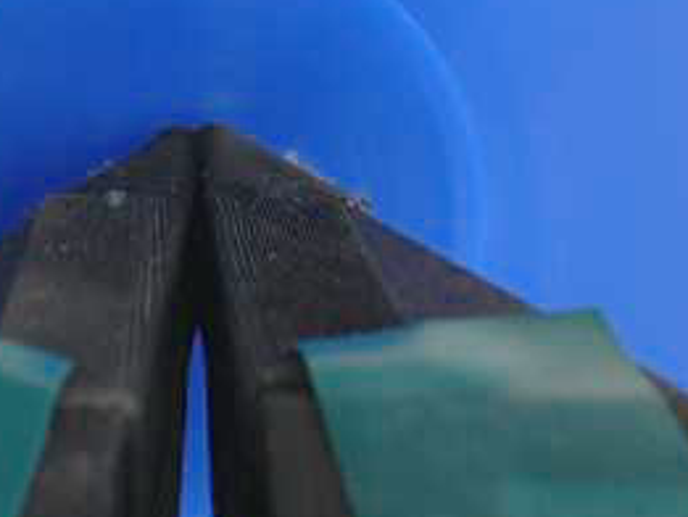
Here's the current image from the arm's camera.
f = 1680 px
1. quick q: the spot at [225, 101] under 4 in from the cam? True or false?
false
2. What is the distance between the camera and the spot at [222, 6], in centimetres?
15.7 cm
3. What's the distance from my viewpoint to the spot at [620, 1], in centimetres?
16.4 cm
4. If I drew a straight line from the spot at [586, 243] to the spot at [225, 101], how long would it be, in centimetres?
3.8 cm
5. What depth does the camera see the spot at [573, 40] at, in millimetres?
164 mm
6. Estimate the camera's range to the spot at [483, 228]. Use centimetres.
16.4 cm
